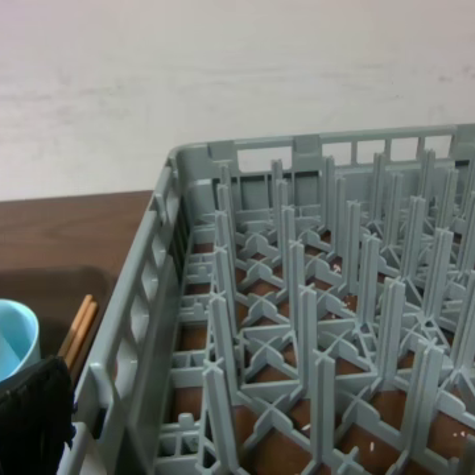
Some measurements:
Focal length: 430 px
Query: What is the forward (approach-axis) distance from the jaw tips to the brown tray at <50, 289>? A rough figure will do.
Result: It's 28 centimetres.
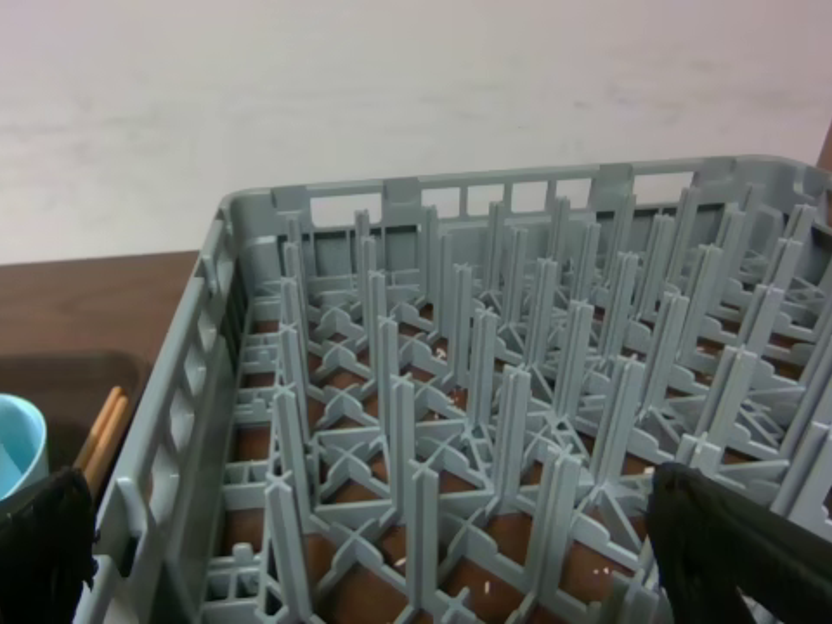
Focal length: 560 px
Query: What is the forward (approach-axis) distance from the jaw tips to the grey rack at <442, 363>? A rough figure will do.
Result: It's 27 centimetres.
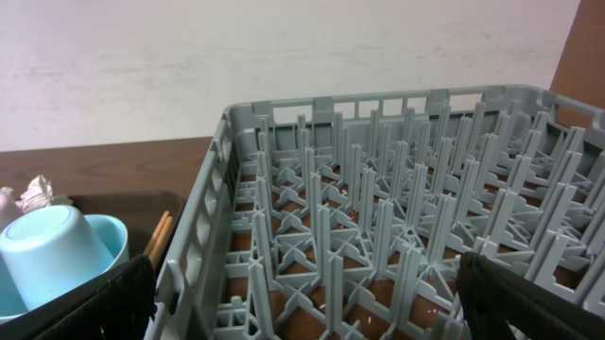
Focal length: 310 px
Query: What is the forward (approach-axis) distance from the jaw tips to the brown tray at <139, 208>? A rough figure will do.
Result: It's 28 centimetres.
